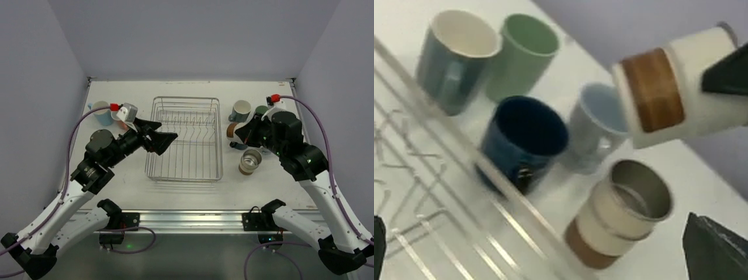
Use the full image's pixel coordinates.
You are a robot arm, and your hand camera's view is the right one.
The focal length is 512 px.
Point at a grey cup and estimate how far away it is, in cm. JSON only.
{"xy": [595, 124], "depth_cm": 59.7}
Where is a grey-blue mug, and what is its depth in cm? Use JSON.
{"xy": [455, 62], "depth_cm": 54.5}
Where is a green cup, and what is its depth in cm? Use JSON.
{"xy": [527, 55], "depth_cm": 61.2}
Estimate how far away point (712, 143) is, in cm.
84.9
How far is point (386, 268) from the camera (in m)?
0.48
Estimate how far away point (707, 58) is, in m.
0.34
